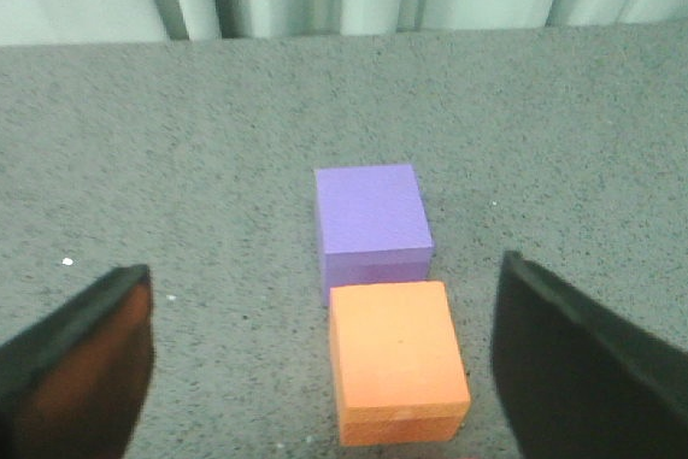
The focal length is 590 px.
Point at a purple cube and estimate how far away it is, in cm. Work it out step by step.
Position in the image: (375, 239)
Endpoints: (319, 237), (428, 224)
Span in the image = sqrt((428 - 319)**2 + (237 - 224)**2) = 110 px
Actual span ~ 6.2 cm
Depth = focal length * actual span / span in the image = 590 * 6.2 / 110 = 33.3 cm
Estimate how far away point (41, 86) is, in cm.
49.5
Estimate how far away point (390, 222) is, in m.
0.334
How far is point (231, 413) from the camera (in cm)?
32.3
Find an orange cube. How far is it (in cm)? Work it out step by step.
Position in the image: (399, 371)
Endpoints: (393, 283), (405, 441)
Span in the image = sqrt((405 - 393)**2 + (441 - 283)**2) = 158 px
Actual span ~ 7.9 cm
Depth = focal length * actual span / span in the image = 590 * 7.9 / 158 = 29.5 cm
